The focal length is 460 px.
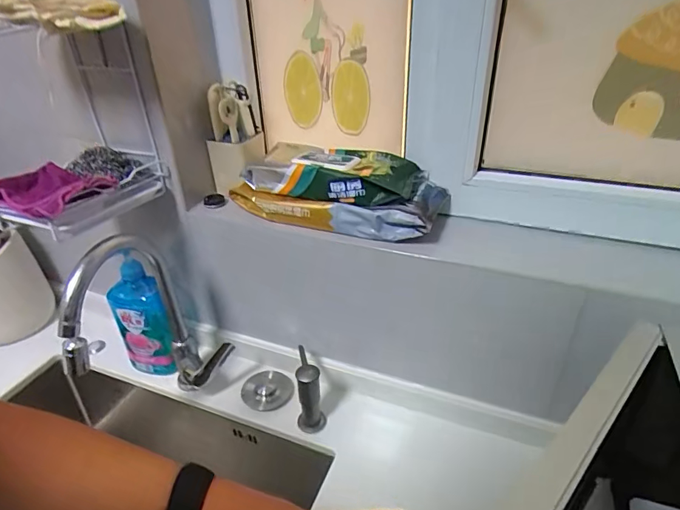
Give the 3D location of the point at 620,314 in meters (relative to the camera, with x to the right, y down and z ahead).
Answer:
(0.328, 0.070, 0.533)

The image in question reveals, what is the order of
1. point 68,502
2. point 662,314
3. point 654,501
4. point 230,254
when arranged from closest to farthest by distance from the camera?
1. point 68,502
2. point 662,314
3. point 654,501
4. point 230,254

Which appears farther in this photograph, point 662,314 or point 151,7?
point 151,7

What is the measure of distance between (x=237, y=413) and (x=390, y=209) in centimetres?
43.0

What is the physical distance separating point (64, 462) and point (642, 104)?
0.716 metres

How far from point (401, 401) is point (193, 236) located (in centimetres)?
45.4

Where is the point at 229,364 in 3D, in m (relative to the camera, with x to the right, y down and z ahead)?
(-0.211, 0.210, 0.873)

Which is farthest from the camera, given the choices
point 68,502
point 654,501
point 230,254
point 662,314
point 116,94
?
point 230,254

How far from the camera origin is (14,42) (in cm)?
76.5

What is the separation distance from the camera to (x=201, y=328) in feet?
2.907

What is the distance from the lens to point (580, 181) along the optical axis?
0.621m

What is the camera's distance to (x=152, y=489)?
32.6cm

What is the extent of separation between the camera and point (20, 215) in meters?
0.589

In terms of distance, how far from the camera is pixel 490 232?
2.289 ft

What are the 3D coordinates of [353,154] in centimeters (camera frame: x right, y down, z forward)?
(2.1, -15.5, 70.0)

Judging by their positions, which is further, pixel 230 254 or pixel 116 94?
pixel 230 254

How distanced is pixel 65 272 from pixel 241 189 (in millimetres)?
533

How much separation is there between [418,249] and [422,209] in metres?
0.057

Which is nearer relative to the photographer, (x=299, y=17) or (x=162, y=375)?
(x=299, y=17)

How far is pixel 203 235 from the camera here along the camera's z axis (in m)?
0.790

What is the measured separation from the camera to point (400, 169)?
653 mm

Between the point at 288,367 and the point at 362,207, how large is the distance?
35.2 centimetres

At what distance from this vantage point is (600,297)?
53.3cm
